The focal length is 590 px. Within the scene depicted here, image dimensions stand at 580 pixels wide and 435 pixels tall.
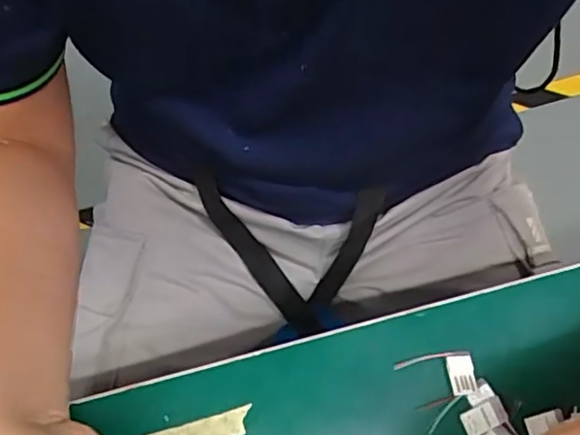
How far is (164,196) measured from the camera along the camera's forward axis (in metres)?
0.51

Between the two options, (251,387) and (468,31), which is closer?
(251,387)

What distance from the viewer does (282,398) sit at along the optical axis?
0.28 m

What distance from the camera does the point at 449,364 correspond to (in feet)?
0.92

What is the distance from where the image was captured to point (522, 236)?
497 mm

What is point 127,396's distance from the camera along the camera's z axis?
286mm

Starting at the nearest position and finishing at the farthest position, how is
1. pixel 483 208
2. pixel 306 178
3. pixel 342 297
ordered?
pixel 306 178, pixel 483 208, pixel 342 297

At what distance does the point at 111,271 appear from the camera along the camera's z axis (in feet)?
1.60

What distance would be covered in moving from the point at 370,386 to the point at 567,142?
1246 millimetres

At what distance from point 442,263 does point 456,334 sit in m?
0.23

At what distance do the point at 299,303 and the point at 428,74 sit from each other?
26.9cm

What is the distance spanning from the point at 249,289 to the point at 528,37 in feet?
1.01

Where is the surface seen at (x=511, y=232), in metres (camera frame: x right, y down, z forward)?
(0.183, 0.012, 0.495)

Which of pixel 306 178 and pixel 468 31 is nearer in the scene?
pixel 468 31

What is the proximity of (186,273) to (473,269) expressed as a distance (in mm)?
241

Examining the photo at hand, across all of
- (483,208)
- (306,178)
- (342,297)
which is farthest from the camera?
(342,297)

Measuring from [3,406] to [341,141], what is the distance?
27.7 cm

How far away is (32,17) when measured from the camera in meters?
0.31

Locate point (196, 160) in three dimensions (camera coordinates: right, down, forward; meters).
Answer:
(-0.074, -0.045, 0.468)

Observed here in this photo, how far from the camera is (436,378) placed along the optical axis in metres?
0.28

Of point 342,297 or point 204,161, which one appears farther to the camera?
point 342,297

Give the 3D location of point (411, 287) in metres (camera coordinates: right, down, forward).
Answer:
(0.106, 0.061, 0.520)

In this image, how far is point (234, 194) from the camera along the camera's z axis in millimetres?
473
